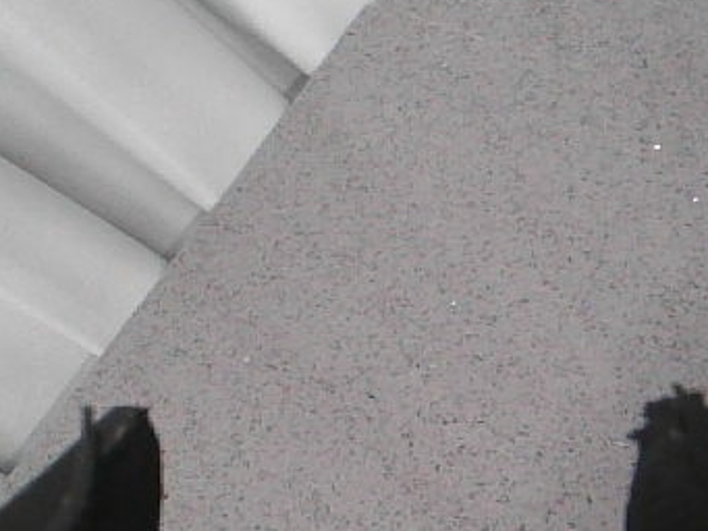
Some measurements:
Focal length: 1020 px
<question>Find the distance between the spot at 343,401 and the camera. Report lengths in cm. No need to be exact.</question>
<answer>55 centimeters</answer>
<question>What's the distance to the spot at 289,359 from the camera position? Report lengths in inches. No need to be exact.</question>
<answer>23 inches</answer>
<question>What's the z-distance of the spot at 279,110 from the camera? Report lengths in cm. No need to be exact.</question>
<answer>68 centimeters</answer>
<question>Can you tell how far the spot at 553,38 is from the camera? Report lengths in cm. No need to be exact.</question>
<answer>60 centimeters</answer>
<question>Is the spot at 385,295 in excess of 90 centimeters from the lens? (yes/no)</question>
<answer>no</answer>
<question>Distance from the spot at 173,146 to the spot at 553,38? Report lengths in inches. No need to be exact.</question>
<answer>9 inches</answer>
